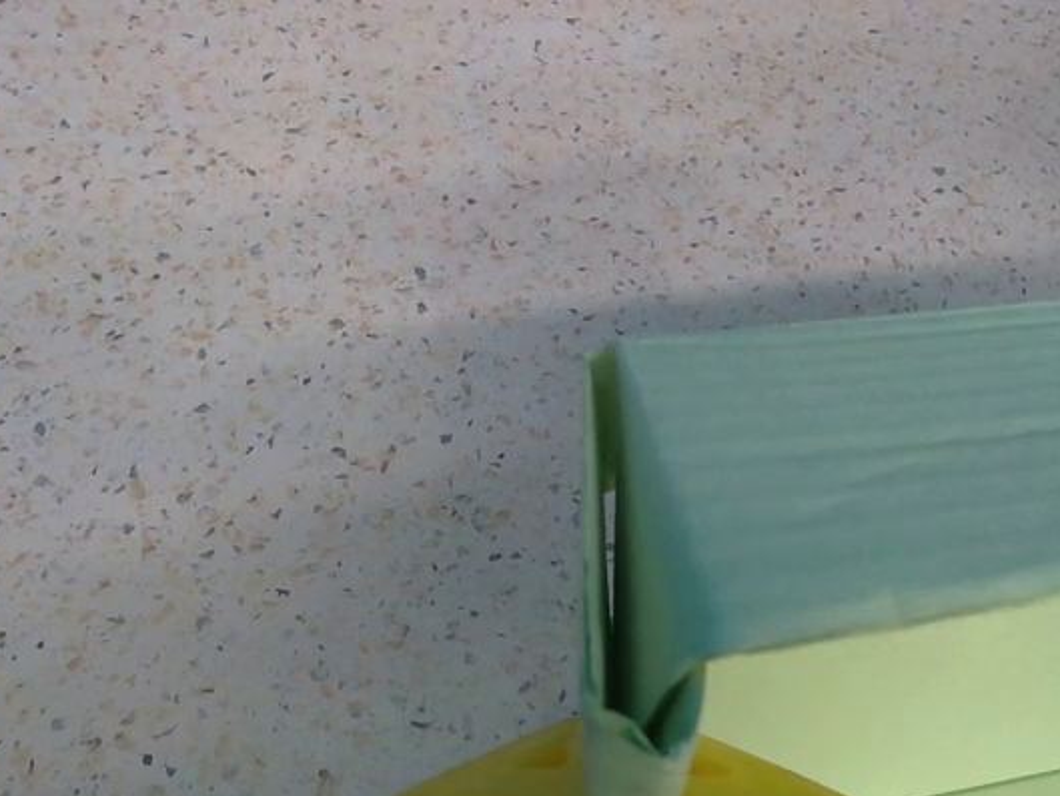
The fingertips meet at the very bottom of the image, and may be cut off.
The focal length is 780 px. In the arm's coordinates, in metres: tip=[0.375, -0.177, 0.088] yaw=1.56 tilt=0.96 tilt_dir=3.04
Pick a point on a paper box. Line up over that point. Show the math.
Paper box: pixel (932, 552)
Spot straight below the gripper: (625, 766)
Offset right in the image ≈ 0.014 m
Offset up in the image ≈ 0.007 m
Image right, in the arm's axes = (cos(yaw), sin(yaw)) = (cos(1.56), sin(1.56)) = (0.011, 1.000)
Image up, in the arm's axes = (-sin(yaw), cos(yaw)) = (-1.000, 0.011)
Move = offset right × image right + offset up × image up = 0.014 × (0.011, 1.000) + 0.007 × (-1.000, 0.011) = (-0.007, 0.014) m
New position = tip + move = (0.375, -0.177) + (-0.007, 0.014) = (0.368, -0.163) m
Distance to move = √((-0.007)² + 0.014²) = 0.016 m
Lined up before moving (within 0.02 m)? 0.016 < 0.02, so yes
